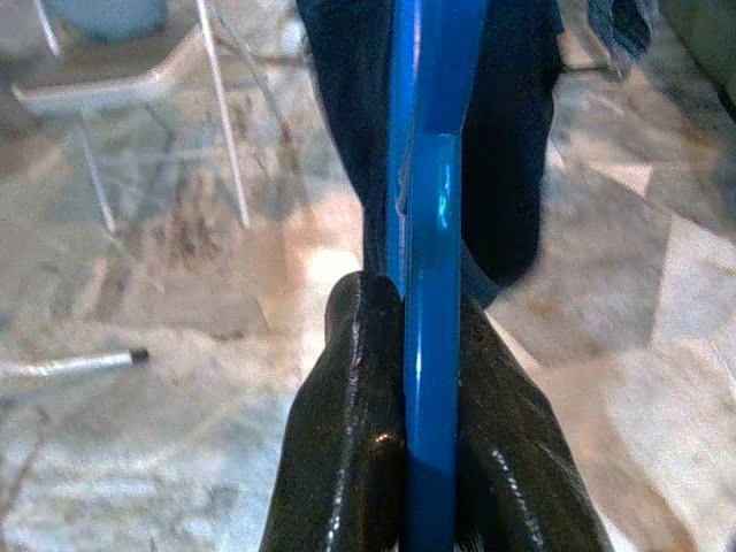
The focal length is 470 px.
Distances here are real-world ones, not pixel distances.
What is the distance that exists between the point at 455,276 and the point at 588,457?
788mm

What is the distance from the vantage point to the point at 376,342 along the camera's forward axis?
0.224ft

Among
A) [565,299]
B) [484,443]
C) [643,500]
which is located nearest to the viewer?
[484,443]

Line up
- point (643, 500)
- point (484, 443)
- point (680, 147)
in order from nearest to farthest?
point (484, 443) → point (643, 500) → point (680, 147)

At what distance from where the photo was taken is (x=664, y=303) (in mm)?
857

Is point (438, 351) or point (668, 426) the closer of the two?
point (438, 351)

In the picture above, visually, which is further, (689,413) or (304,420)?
(689,413)

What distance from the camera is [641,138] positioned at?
1091 mm

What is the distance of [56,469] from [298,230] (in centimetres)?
65.1

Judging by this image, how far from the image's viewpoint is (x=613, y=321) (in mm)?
846

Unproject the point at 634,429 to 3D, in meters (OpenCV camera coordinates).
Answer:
(0.415, 0.246, 0.740)

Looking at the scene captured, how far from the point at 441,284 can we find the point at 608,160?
116.5cm

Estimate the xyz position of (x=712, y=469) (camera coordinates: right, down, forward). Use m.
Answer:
(0.504, 0.289, 0.694)

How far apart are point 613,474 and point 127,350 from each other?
0.923 m

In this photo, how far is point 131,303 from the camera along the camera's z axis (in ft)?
3.423

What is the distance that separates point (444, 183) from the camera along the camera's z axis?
63 mm

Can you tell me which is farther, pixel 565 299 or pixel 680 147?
pixel 680 147

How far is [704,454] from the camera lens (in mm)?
706

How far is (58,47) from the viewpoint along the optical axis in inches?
39.55

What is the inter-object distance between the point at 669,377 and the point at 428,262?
2.925ft

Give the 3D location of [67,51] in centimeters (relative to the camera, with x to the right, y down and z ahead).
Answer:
(-64.0, -46.9, 98.1)

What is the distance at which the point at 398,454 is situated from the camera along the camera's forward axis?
0.058 metres

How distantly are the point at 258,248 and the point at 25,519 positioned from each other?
641 millimetres
